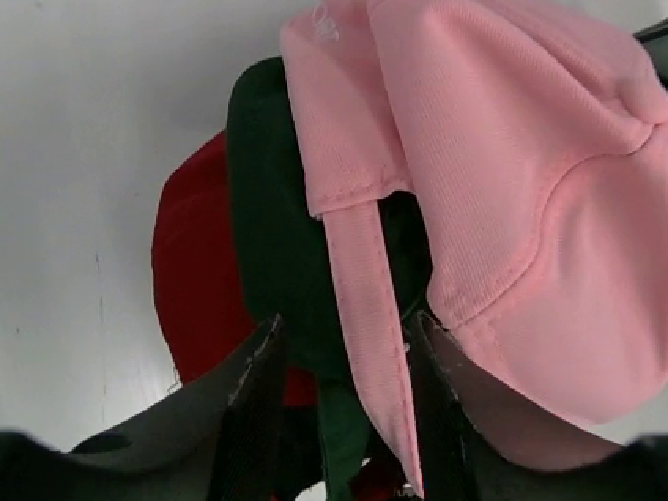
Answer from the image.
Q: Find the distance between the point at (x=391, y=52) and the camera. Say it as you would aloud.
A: eighteen centimetres
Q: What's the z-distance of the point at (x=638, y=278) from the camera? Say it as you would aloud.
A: nineteen centimetres
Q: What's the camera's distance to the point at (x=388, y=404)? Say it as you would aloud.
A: seventeen centimetres
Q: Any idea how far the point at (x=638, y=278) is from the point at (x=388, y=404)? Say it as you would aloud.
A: nine centimetres
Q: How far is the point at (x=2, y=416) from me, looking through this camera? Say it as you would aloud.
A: thirty-four centimetres
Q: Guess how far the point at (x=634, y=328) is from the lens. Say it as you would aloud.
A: nineteen centimetres
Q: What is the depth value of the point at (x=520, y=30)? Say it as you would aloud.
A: eighteen centimetres
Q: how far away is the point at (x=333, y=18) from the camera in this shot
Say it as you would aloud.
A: twenty centimetres
